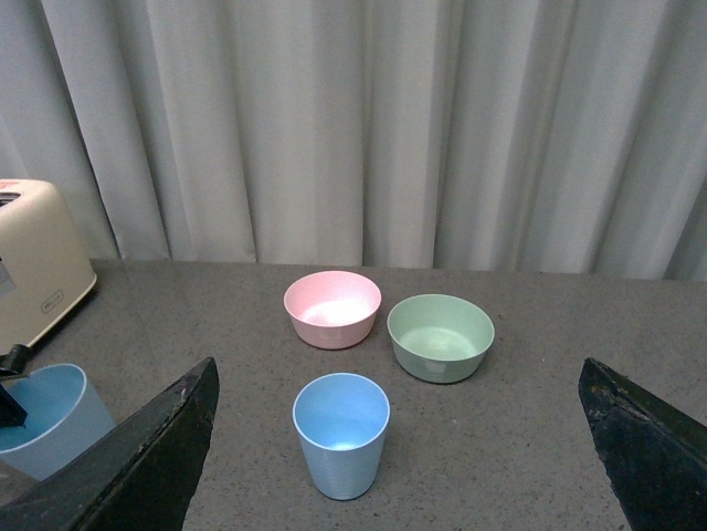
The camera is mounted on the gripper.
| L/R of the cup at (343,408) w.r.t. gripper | left |
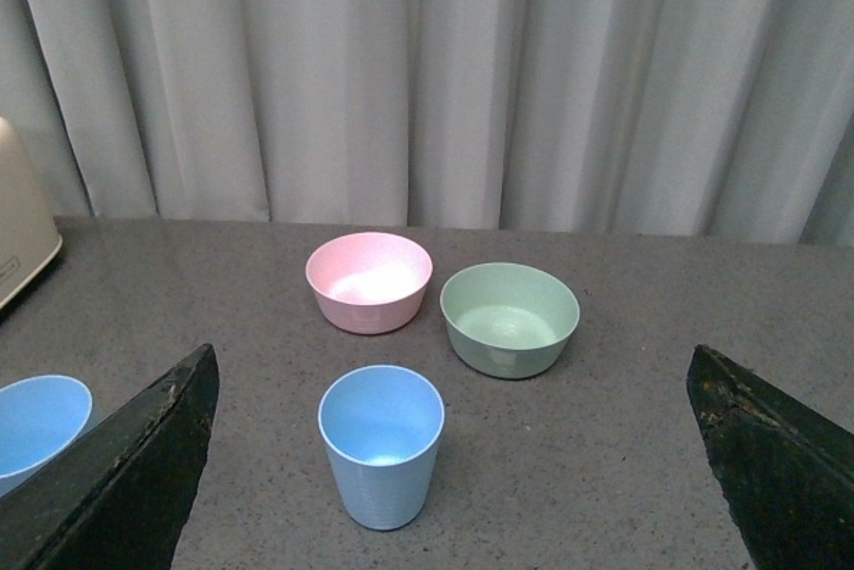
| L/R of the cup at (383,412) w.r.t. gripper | left |
